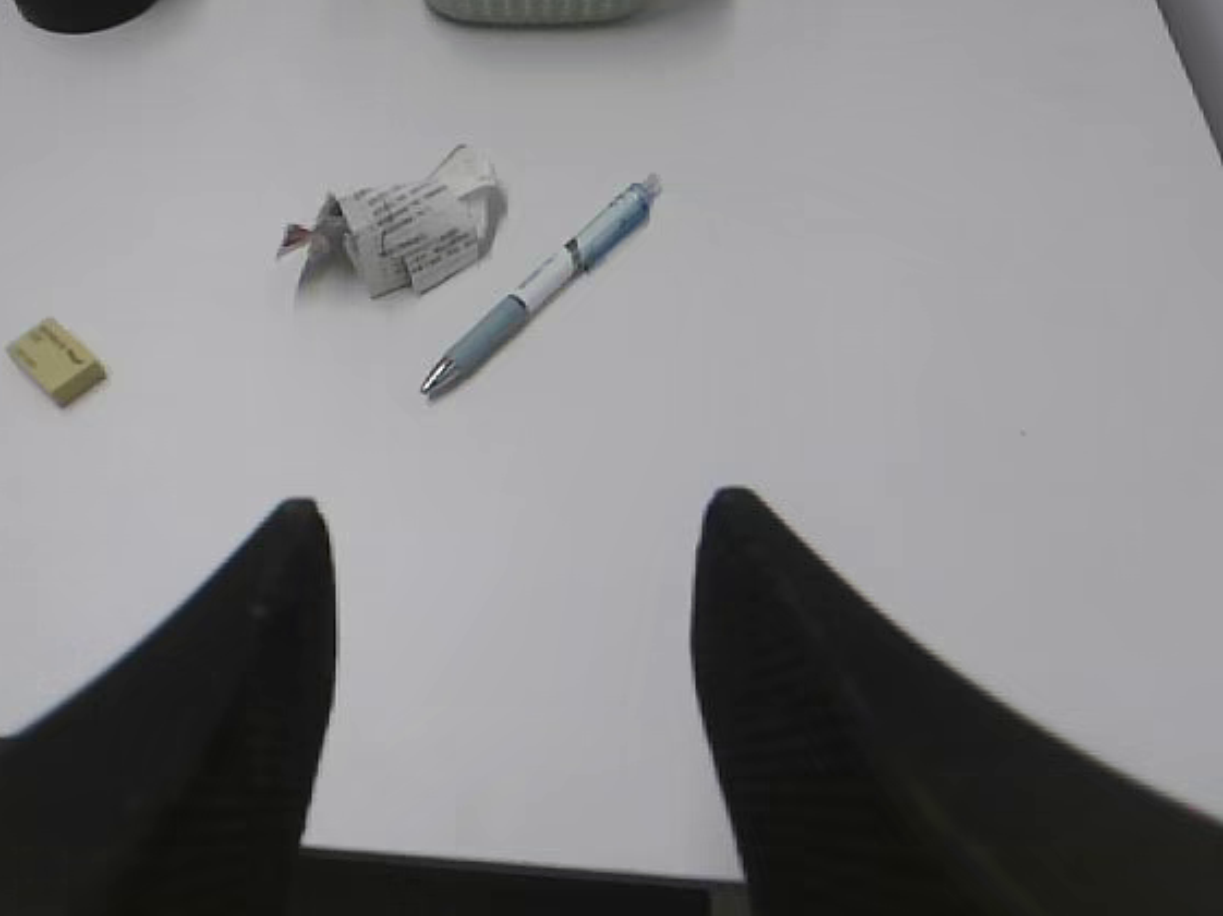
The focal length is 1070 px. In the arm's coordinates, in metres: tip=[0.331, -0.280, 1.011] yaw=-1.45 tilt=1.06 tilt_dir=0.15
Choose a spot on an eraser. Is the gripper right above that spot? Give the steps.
Eraser: pixel (53, 358)
Going straight down, the gripper lands at: (551, 914)
Offset right in the image ≈ -0.183 m
Offset up in the image ≈ 0.189 m
Image right, in the arm's axes = (cos(yaw), sin(yaw)) = (cos(-1.45), sin(-1.45)) = (0.121, -0.993)
Image up, in the arm's axes = (-sin(yaw), cos(yaw)) = (0.993, 0.121)
Move = offset right × image right + offset up × image up = -0.183 × (0.121, -0.993) + 0.189 × (0.993, 0.121) = (0.166, 0.205) m
Goal = tip + move = (0.331, -0.280) + (0.166, 0.205) = (0.497, -0.075) m
Length of the move = √(0.166² + 0.205²) = 0.264 m
Lined up (within 0.02 m)? 0.264 ≥ 0.02, so no
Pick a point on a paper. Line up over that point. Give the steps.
Paper: pixel (410, 234)
Going straight down, the gripper lands at: (551, 914)
Offset right in the image ≈ -0.048 m
Offset up in the image ≈ 0.234 m
Image right, in the arm's axes = (cos(yaw), sin(yaw)) = (cos(-1.45), sin(-1.45)) = (0.121, -0.993)
Image up, in the arm's axes = (-sin(yaw), cos(yaw)) = (0.993, 0.121)
Move = offset right × image right + offset up × image up = -0.048 × (0.121, -0.993) + 0.234 × (0.993, 0.121) = (0.227, 0.076) m
Goal = tip + move = (0.331, -0.280) + (0.227, 0.076) = (0.558, -0.204) m
Length of the move = √(0.227² + 0.076²) = 0.239 m
Lined up before moving (within 0.02 m)? 0.239 ≥ 0.02, so no
